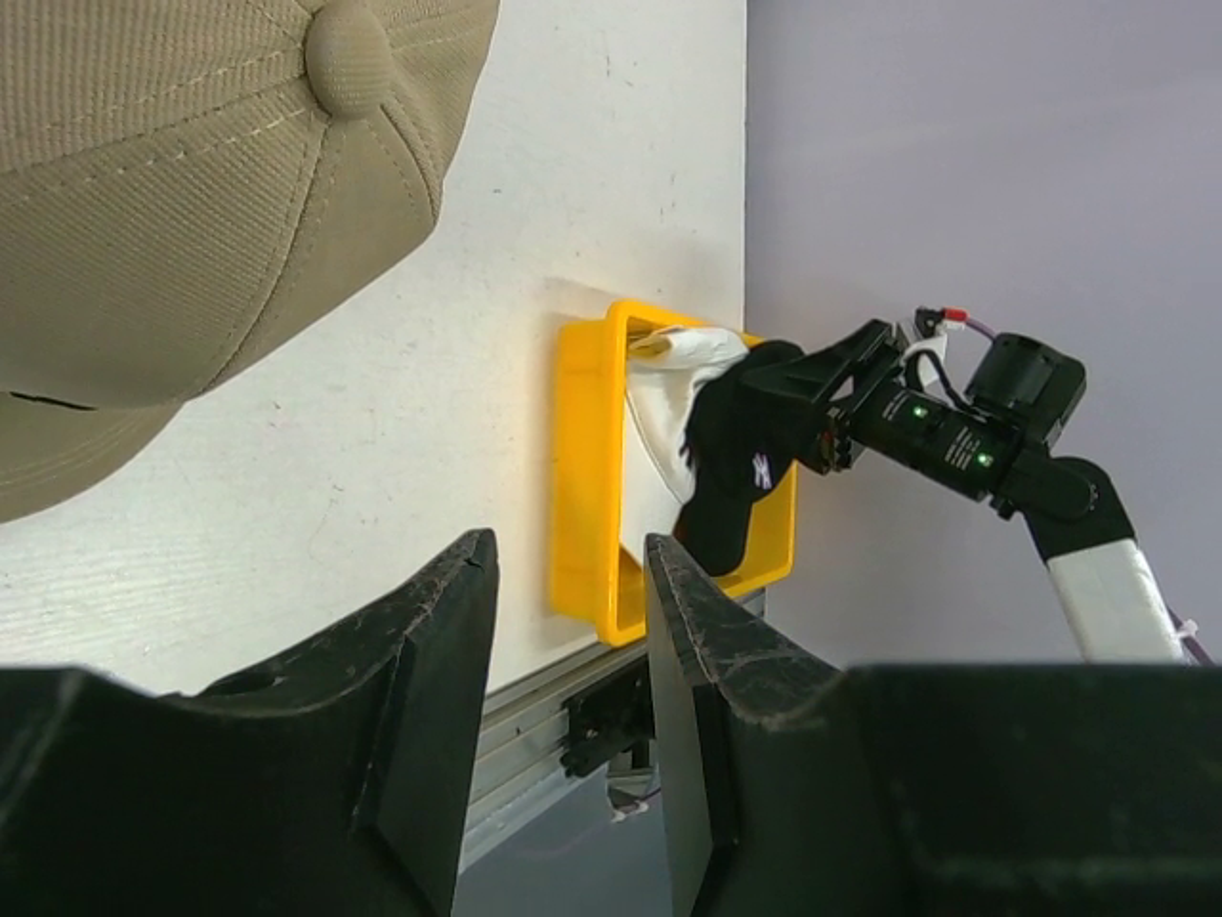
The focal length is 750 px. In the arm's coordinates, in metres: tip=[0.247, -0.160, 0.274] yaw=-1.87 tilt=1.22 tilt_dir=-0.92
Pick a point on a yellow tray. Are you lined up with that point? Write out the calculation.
Yellow tray: at (596, 583)
Spot straight below the gripper: (21, 502)
Offset right in the image ≈ 0.331 m
Offset up in the image ≈ -0.075 m
Image right, in the arm's axes = (cos(yaw), sin(yaw)) = (cos(-1.87), sin(-1.87)) = (-0.295, -0.956)
Image up, in the arm's axes = (-sin(yaw), cos(yaw)) = (0.956, -0.295)
Move = offset right × image right + offset up × image up = 0.331 × (-0.295, -0.956) + (-0.075) × (0.956, -0.295) = (-0.169, -0.294) m
New position = tip + move = (0.247, -0.160) + (-0.169, -0.294) = (0.078, -0.454) m
Distance to move = √((-0.169)² + (-0.294)²) = 0.339 m
Lined up (within 0.02 m)? 0.339 ≥ 0.02, so no
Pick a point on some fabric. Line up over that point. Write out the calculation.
Fabric: at (218, 163)
Spot straight below the gripper: (21, 502)
Offset right in the image ≈ -0.059 m, ignoring height (the point only appears right of the landing spot because of the viewpoint)
Offset up in the image ≈ 0.062 m
Image right, in the arm's axes = (cos(yaw), sin(yaw)) = (cos(-1.87), sin(-1.87)) = (-0.295, -0.956)
Image up, in the arm's axes = (-sin(yaw), cos(yaw)) = (0.956, -0.295)
Move = offset right × image right + offset up × image up = -0.059 × (-0.295, -0.956) + 0.062 × (0.956, -0.295) = (0.077, 0.038) m
New position = tip + move = (0.247, -0.160) + (0.077, 0.038) = (0.324, -0.122) m
Distance to move = √(0.077² + 0.038²) = 0.086 m
Lined up before the move (within 0.02 m)? 0.086 ≥ 0.02, so no
